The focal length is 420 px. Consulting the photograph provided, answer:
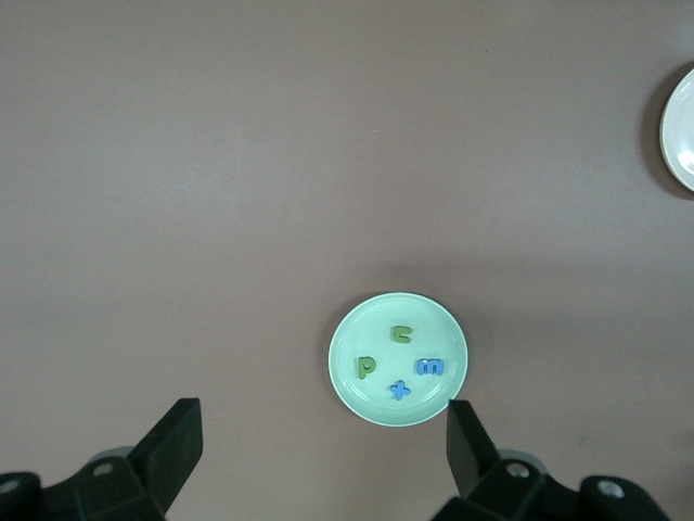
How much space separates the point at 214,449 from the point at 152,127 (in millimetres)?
482

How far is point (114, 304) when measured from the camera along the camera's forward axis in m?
0.61

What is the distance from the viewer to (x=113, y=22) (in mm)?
563

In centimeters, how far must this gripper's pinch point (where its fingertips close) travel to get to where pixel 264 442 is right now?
53.2

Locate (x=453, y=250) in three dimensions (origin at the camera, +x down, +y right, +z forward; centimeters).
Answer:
(-2.2, 15.0, 61.2)

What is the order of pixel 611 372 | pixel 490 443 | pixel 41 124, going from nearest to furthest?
1. pixel 490 443
2. pixel 41 124
3. pixel 611 372

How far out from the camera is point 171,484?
0.420 feet

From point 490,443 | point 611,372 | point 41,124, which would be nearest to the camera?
point 490,443

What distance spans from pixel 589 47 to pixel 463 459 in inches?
25.81

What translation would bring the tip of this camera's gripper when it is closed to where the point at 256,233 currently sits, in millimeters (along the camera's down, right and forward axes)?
(-107, -124, 438)

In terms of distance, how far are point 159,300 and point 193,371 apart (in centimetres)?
11.7

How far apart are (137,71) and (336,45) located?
27.6 cm

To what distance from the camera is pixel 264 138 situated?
586 millimetres

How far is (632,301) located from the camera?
2.058 ft

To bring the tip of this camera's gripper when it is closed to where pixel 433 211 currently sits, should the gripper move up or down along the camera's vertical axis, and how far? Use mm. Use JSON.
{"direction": "up", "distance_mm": 140}

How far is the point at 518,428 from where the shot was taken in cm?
64.5

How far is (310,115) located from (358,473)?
0.54 metres

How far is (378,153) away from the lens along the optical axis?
59.3 cm

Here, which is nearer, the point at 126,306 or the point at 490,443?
the point at 490,443

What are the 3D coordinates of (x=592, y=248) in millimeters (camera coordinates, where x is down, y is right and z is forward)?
(-25, 357, 616)

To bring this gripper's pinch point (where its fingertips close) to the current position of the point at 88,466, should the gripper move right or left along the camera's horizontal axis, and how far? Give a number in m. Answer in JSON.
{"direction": "left", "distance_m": 0.056}

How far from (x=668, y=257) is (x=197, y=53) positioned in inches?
29.10

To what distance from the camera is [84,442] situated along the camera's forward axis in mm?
632

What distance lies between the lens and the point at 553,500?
0.327ft

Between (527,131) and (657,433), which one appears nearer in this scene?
(527,131)

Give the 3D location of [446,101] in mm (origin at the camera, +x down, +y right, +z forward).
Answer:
(-229, 134, 587)
